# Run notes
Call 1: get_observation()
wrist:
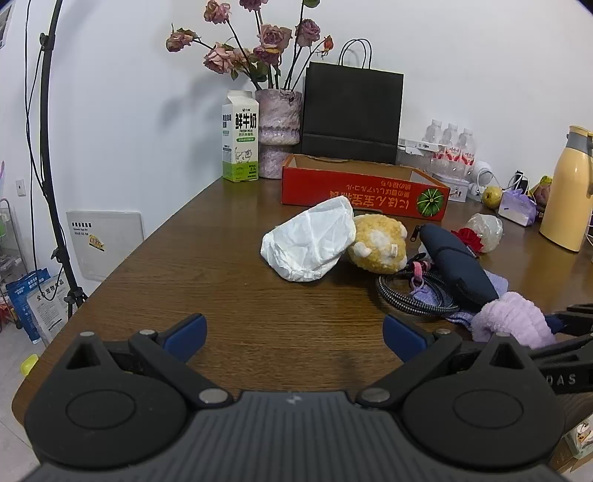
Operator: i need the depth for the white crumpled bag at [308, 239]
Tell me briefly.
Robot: I'd say 271 millimetres.
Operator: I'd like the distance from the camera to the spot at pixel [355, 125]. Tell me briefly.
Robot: It's roughly 651 millimetres from the lens.
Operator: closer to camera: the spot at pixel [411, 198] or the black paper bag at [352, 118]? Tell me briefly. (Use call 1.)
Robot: That would be the spot at pixel [411, 198].
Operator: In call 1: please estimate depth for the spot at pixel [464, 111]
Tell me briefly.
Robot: Its depth is about 700 millimetres.
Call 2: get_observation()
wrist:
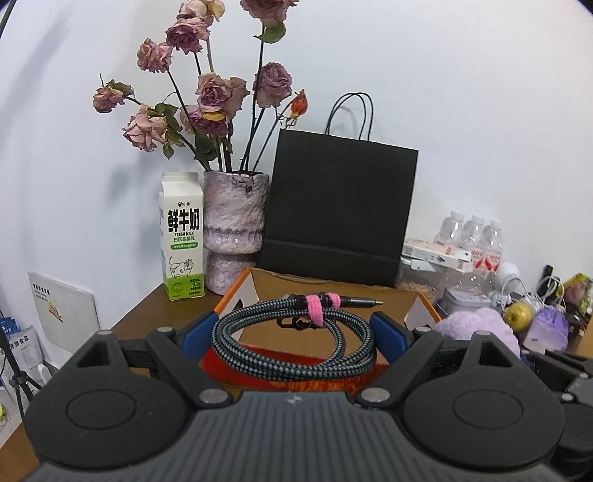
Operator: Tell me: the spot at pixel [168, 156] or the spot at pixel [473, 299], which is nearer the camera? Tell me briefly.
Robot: The spot at pixel [168, 156] is nearer the lens.
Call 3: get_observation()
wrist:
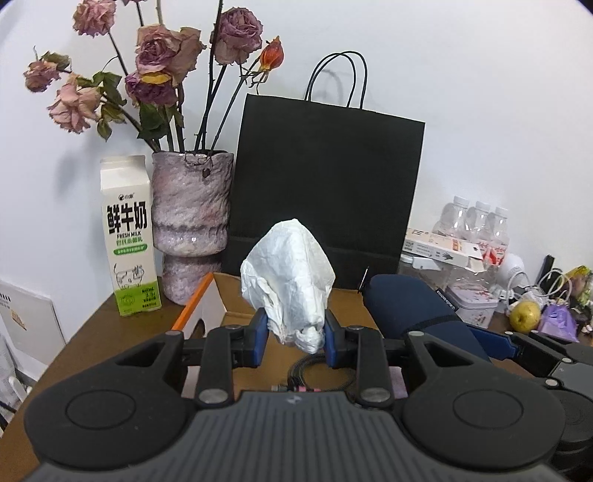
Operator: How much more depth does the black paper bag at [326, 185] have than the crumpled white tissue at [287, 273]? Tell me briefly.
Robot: Roughly 227 millimetres farther from the camera.
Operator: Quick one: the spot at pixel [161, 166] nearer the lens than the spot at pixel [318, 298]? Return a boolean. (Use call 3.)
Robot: False
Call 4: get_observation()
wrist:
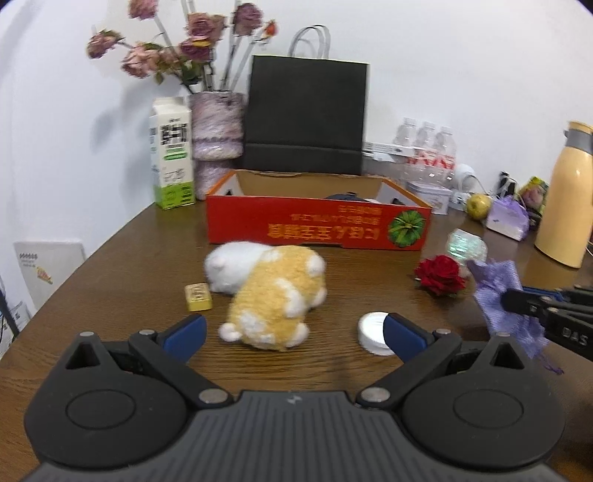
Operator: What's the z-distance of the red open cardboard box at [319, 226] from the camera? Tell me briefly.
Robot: Approximately 374 millimetres.
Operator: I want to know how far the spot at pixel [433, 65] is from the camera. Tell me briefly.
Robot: It's about 576 millimetres away.
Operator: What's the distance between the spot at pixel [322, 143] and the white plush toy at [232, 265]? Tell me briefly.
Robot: Estimated: 403 millimetres.
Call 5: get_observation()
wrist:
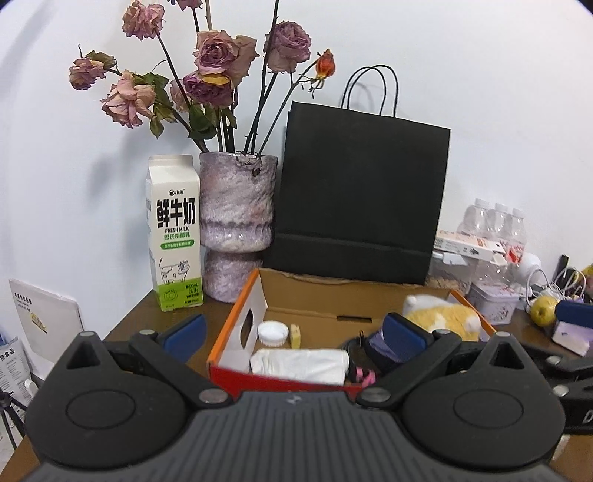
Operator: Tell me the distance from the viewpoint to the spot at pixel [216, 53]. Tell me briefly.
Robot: Close to 245 millimetres.
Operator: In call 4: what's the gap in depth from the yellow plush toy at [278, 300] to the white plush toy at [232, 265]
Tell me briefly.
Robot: The white plush toy at [232, 265] is 58 millimetres farther back.
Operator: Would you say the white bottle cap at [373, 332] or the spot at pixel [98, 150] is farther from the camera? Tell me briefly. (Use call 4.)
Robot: Probably the spot at pixel [98, 150].
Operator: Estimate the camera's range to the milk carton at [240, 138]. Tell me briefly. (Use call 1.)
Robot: That's 627 millimetres.
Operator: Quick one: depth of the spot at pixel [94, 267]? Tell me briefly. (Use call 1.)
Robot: Depth: 983 millimetres.
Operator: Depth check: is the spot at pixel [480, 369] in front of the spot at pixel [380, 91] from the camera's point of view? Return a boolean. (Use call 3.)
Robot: True
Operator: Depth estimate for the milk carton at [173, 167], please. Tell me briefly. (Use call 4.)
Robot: That's 501 millimetres.
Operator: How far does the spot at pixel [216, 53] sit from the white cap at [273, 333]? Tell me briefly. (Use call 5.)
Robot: About 350 millimetres, straight-line.
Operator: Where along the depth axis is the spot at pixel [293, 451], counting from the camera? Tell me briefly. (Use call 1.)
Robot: Depth: 42 millimetres.
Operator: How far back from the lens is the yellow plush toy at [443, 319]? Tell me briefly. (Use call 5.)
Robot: Estimated at 229 millimetres.
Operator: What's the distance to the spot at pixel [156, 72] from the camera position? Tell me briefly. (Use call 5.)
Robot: 433 millimetres or so.
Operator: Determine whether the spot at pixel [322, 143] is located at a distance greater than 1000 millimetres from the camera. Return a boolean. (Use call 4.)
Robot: False
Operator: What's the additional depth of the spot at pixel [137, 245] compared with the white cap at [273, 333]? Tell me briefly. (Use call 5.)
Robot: The spot at pixel [137, 245] is 191 millimetres farther back.
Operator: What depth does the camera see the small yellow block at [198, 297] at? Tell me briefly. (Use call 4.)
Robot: Roughly 246 millimetres from the viewpoint.
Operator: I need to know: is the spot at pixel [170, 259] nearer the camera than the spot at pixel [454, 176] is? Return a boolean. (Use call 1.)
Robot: True
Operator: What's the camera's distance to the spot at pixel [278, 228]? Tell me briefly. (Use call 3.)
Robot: Around 159 millimetres.
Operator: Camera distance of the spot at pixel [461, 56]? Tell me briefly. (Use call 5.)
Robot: Looks like 404 millimetres.
